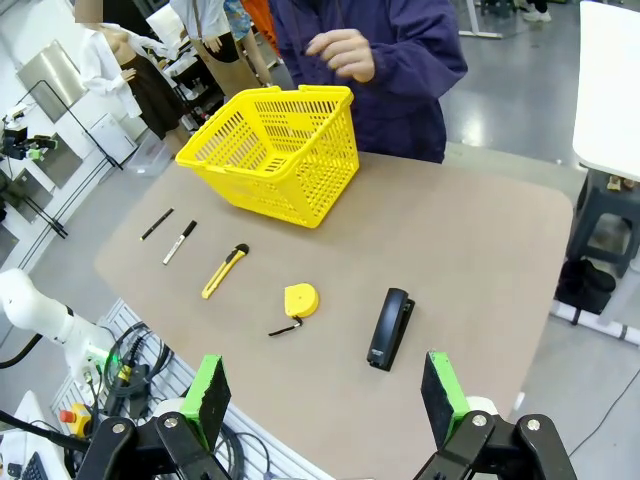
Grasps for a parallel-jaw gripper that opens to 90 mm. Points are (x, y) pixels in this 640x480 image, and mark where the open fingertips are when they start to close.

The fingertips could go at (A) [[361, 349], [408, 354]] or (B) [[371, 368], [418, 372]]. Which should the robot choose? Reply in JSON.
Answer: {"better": "A", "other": "off_balance"}

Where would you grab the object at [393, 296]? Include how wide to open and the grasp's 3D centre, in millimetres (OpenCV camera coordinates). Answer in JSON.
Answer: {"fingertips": [[371, 321], [411, 340]], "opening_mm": 71, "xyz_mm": [104, 122, 522]}

